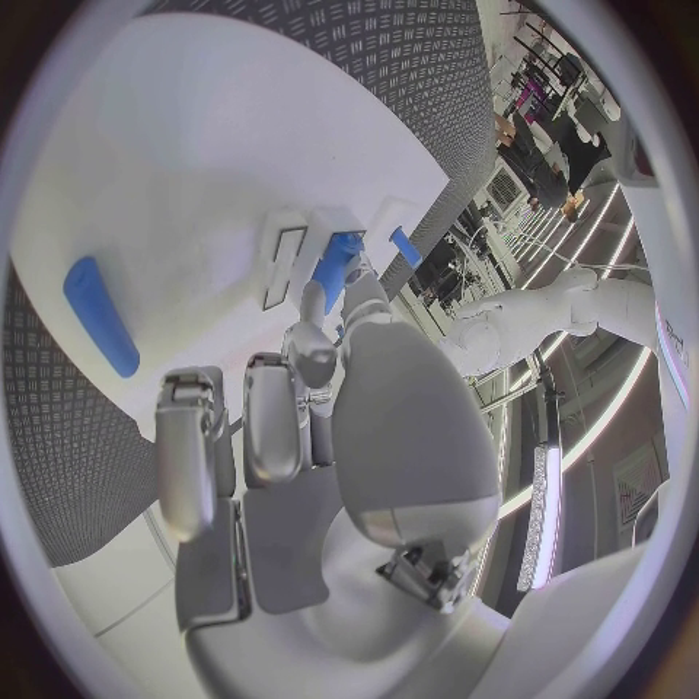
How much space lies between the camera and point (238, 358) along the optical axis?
17.3 centimetres

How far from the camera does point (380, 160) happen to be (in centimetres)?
11.6

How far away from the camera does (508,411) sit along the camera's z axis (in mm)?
2003

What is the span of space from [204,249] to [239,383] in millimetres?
167

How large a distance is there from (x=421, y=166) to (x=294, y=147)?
0.149 m

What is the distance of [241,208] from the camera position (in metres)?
0.076

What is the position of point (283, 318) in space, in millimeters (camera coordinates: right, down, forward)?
(-58, -24, 186)

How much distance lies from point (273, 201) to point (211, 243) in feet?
0.115

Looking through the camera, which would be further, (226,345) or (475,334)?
(475,334)

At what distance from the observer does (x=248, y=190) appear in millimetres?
72

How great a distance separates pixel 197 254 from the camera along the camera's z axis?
0.074 m

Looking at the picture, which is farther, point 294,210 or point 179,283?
point 294,210

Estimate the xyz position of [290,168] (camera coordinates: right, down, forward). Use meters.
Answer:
(-0.025, -0.071, 0.079)

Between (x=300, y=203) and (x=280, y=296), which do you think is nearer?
(x=300, y=203)

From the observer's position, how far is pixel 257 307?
0.142m

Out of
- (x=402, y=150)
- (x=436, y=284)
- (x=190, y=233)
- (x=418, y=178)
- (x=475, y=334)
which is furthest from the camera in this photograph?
(x=436, y=284)

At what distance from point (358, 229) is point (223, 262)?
91 mm

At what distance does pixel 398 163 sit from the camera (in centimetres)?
13.0

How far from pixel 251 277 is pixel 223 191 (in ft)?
0.178

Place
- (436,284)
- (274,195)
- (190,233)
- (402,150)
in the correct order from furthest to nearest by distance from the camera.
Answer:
(436,284) > (402,150) > (274,195) > (190,233)

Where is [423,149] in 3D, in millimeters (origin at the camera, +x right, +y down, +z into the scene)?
(74, -146, 136)

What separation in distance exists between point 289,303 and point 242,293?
2.30 inches

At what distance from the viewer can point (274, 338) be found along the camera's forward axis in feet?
0.663
